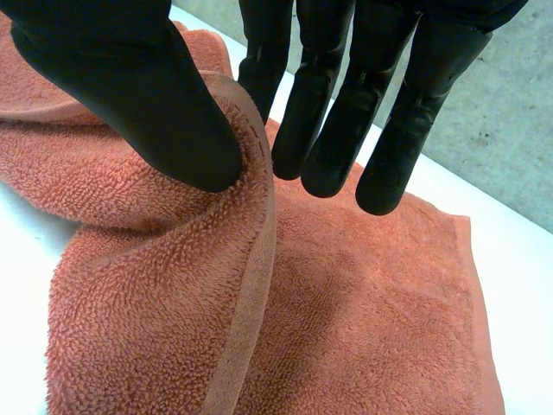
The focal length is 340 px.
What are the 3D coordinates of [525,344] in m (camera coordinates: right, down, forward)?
(0.255, 0.141, 0.340)

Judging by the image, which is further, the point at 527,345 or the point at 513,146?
the point at 513,146

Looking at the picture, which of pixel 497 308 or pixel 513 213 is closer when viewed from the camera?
pixel 497 308

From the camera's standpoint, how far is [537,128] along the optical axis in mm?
507

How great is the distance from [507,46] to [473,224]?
27.2cm

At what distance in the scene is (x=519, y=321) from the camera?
363mm

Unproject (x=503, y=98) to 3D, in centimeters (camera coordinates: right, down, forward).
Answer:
(35.5, -16.4, 52.0)

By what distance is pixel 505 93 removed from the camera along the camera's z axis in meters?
0.516

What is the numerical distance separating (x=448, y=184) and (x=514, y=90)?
167 mm

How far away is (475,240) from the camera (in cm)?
45.2

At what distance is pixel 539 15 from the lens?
0.473 metres

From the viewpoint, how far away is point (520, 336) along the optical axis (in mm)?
346

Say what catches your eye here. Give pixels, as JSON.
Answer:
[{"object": "raised hem", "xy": [255, 286]}]

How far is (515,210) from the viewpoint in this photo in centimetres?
54.8

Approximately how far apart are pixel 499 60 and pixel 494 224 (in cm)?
24.8

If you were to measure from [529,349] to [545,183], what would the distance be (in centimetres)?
30.1

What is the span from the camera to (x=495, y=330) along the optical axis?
0.343 meters
